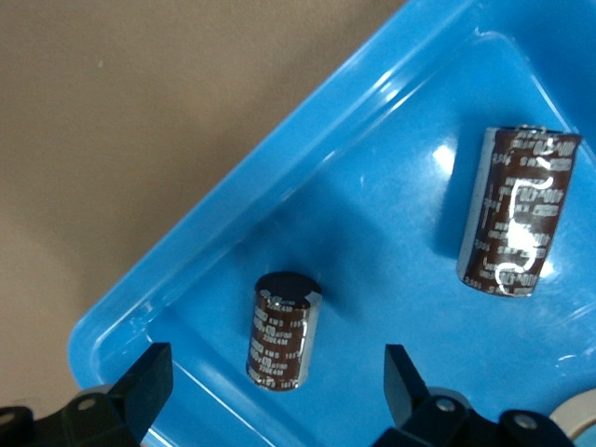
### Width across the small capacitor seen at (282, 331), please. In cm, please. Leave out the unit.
2.7

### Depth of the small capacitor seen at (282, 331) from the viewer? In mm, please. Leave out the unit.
150

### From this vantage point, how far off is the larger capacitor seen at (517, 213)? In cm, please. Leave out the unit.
12.7

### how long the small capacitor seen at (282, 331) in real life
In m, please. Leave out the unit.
0.053

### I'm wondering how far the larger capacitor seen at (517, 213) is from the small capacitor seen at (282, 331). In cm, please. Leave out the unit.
10.0

